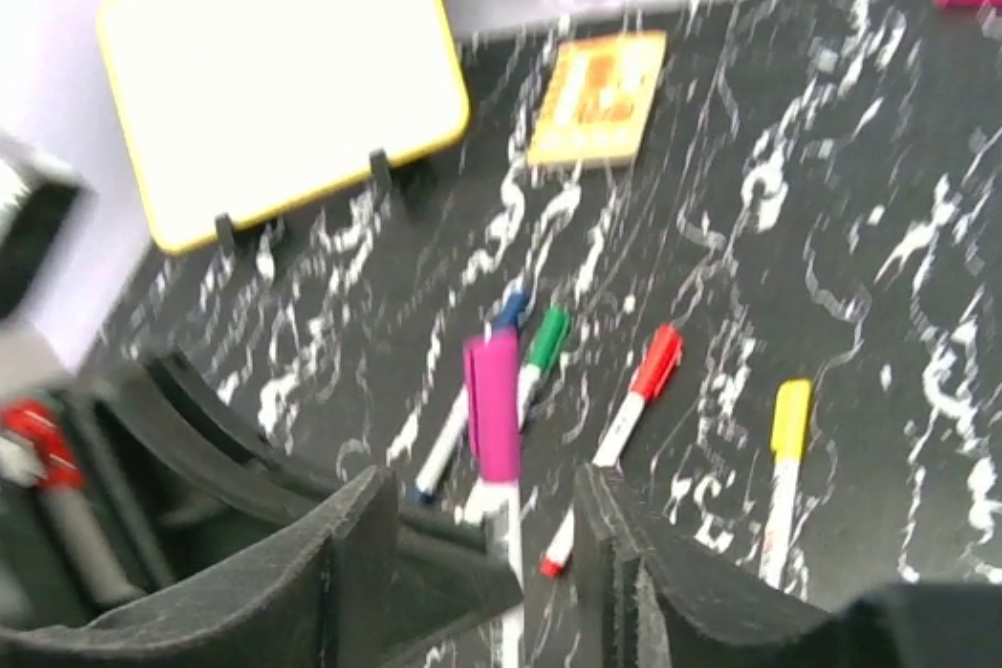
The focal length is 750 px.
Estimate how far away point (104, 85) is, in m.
0.679
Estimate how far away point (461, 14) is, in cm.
62.3
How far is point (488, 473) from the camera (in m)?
0.206
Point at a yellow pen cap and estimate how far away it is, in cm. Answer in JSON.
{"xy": [794, 399], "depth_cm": 35.0}
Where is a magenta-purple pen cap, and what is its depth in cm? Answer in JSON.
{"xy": [492, 358], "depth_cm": 19.9}
